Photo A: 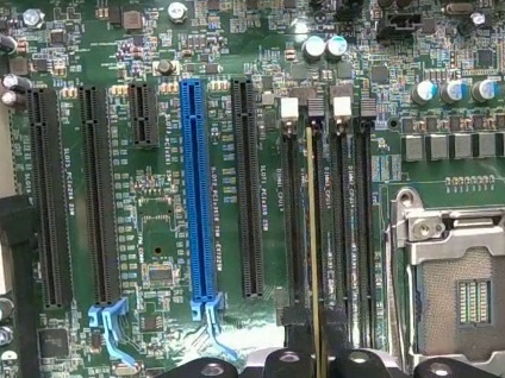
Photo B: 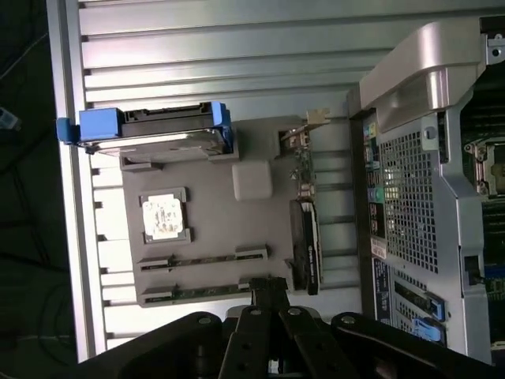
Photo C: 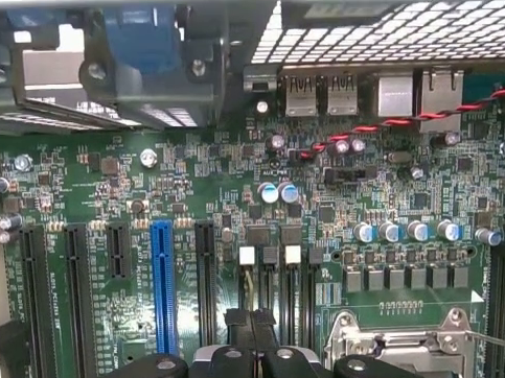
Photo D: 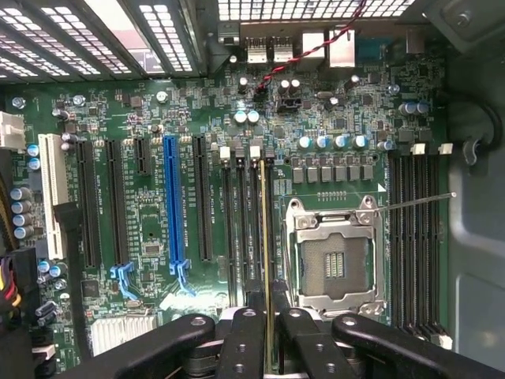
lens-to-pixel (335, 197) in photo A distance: 19.8cm
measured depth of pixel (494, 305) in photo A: 19.8cm
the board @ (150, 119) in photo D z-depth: 22.4cm
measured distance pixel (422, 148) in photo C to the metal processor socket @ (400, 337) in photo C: 9.2cm
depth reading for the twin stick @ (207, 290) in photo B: 36.2cm
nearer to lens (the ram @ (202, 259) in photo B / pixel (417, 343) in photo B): pixel (417, 343) in photo B
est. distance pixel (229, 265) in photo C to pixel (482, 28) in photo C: 13.7cm
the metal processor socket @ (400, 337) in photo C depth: 20.3cm
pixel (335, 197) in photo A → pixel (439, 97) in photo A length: 6.2cm
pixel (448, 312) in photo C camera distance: 21.2cm
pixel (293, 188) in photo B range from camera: 35.8cm
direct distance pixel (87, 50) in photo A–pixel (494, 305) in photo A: 20.6cm
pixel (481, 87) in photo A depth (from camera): 18.5cm
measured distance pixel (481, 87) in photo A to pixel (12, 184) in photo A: 19.8cm
